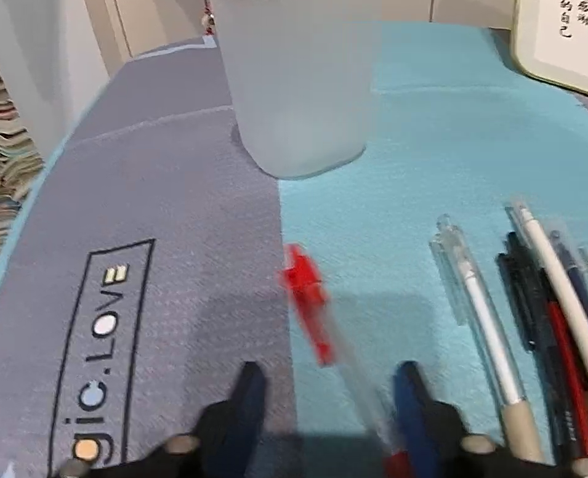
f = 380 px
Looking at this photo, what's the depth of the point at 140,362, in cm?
13.3 centimetres
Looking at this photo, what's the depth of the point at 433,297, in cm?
13.9 centimetres
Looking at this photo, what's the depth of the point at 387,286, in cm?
14.5 centimetres
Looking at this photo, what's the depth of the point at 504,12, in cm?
50.1 centimetres
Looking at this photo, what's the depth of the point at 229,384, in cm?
12.5 centimetres
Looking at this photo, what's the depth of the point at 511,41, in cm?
26.3 centimetres
